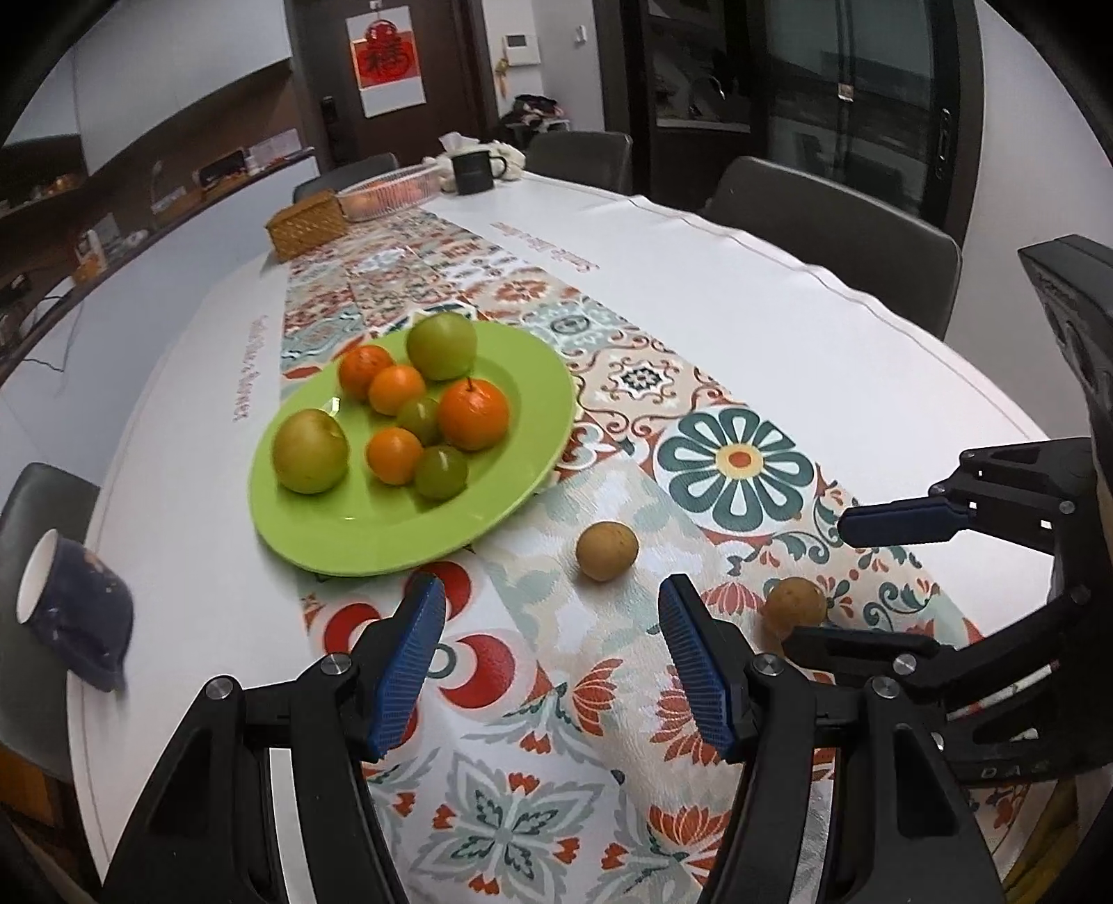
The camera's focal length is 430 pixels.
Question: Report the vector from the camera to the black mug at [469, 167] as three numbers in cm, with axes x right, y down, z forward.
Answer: (-17.1, -63.9, 71.8)

